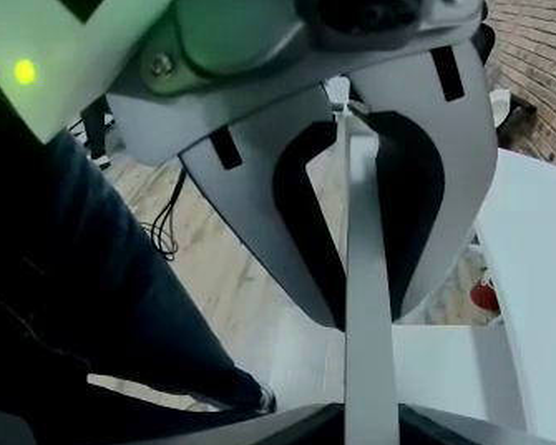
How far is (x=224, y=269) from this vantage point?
1.20 meters

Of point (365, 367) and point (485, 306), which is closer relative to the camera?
point (365, 367)

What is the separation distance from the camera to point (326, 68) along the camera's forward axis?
85mm

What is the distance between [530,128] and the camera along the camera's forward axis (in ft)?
2.42

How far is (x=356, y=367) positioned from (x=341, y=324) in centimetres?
5.6

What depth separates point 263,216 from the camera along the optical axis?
11.2 cm

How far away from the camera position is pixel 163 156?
0.351ft

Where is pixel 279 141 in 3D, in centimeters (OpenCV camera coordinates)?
(0.0, -3.1, 10.1)

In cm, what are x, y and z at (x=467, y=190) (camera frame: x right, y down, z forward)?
(7.7, -1.8, 8.7)

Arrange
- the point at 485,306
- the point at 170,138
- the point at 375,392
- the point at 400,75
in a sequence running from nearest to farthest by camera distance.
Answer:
the point at 375,392 → the point at 400,75 → the point at 170,138 → the point at 485,306

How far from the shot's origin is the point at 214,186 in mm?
113

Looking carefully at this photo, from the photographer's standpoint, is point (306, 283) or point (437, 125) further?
point (306, 283)

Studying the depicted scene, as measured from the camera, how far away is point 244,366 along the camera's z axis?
0.87m

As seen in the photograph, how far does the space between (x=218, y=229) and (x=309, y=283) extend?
1.33 m

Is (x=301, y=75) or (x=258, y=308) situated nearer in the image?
(x=301, y=75)

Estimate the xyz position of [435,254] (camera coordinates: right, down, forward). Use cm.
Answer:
(7.0, 1.2, 9.7)

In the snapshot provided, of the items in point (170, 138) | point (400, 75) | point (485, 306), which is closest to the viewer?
point (400, 75)

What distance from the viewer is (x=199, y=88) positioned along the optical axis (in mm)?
92

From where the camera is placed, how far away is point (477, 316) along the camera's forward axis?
2.480 feet

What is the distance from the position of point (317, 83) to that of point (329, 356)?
0.93 metres

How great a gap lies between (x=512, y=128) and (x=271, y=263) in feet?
4.49

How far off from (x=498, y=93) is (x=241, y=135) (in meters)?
1.34

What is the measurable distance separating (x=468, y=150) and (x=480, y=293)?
1.06 metres
